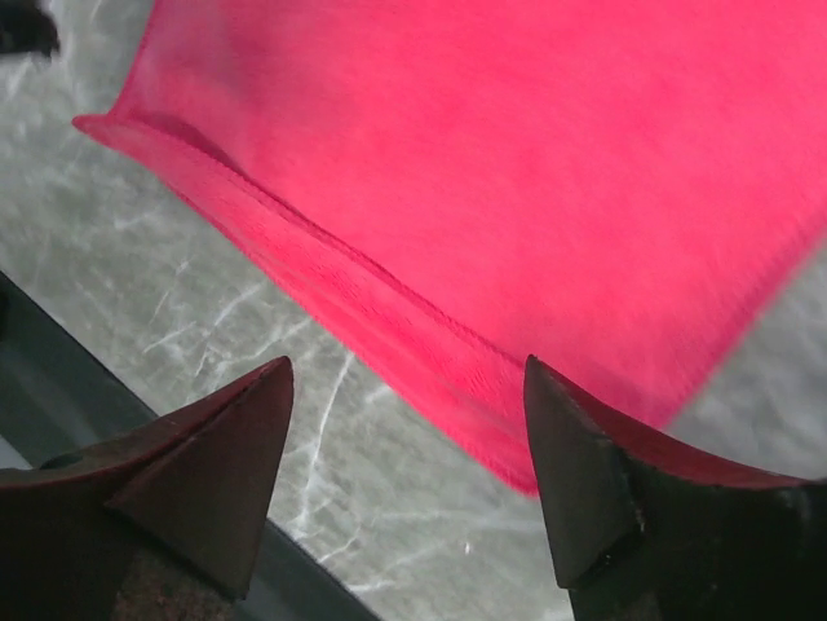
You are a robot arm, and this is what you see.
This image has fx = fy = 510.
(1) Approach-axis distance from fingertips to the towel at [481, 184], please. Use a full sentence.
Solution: The forward offset of the towel at [481, 184] from the gripper's fingertips along the gripper's axis is 80 millimetres.
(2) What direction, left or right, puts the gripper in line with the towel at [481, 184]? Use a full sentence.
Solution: To center on the towel at [481, 184], the arm must translate right.
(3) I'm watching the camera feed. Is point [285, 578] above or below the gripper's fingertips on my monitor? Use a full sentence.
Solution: In the picture, point [285, 578] is below the gripper's fingertips.
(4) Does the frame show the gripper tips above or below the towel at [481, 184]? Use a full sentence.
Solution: In the frame, the gripper tips are below the towel at [481, 184].
